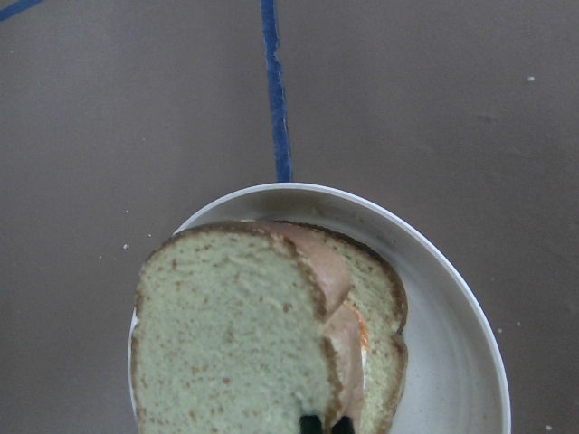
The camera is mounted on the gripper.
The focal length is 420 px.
1. What's farther from the viewpoint: the point at (152, 221) or the point at (421, 354)?
The point at (152, 221), it's more distant.
2. Which lies at a shorter distance from the camera: the point at (210, 408) or the point at (562, 45)?
The point at (210, 408).
3. What's the range from the camera to the point at (333, 194)?
Around 20.2 centimetres.
